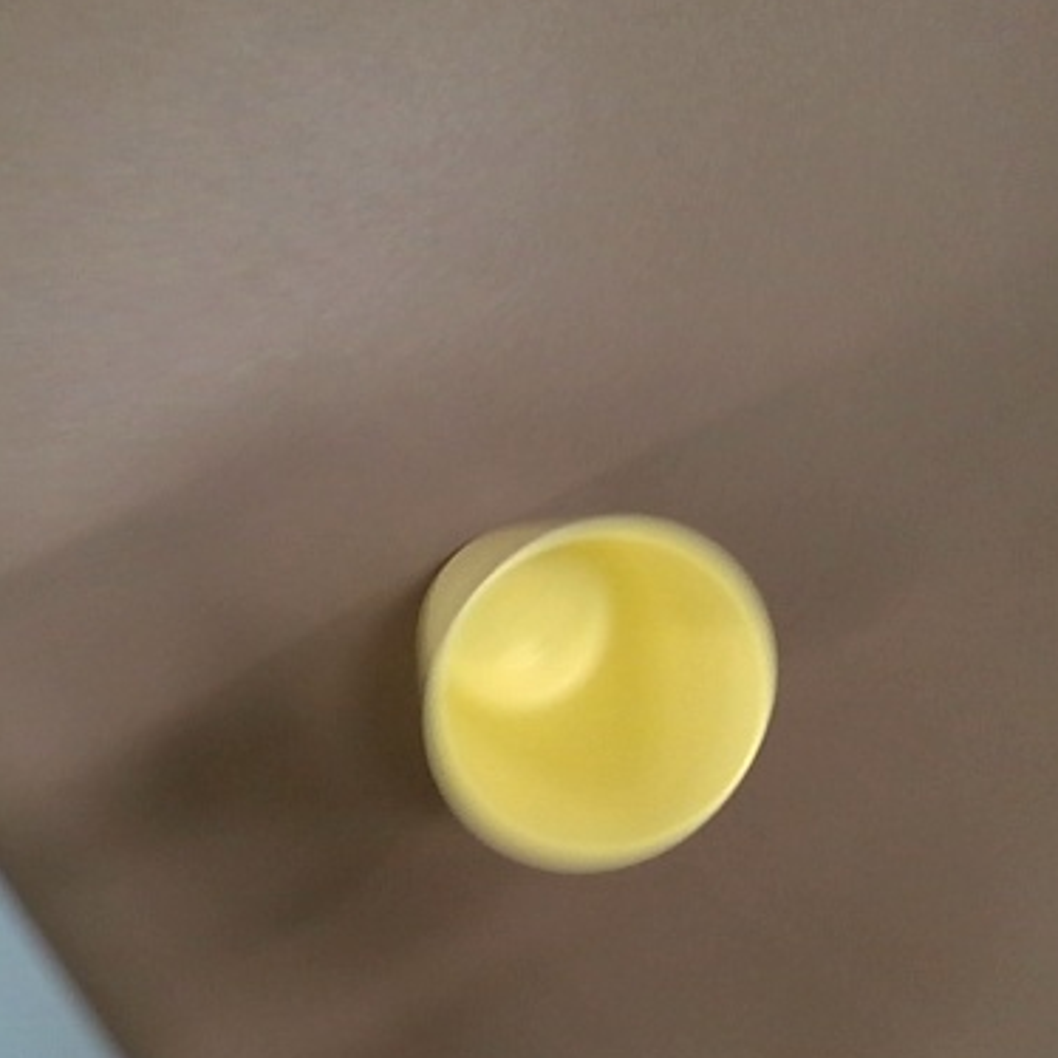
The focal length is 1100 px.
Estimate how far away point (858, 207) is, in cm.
29.8
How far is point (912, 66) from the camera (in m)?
0.290
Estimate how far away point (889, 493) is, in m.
0.319
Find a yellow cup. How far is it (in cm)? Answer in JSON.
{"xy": [595, 649], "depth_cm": 31.9}
